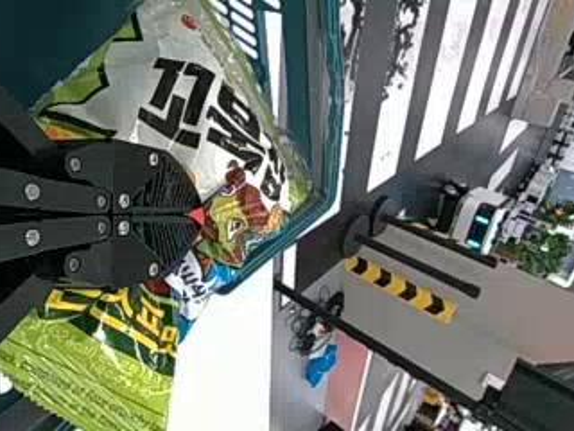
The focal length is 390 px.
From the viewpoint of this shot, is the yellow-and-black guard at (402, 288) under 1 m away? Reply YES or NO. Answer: NO.
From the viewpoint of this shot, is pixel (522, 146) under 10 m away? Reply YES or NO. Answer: YES.
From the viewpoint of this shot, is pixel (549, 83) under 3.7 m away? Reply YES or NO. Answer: NO.
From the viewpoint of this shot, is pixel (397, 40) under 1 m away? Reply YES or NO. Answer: NO.
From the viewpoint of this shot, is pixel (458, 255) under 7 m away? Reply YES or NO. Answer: YES.
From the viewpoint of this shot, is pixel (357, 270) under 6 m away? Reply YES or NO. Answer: YES.
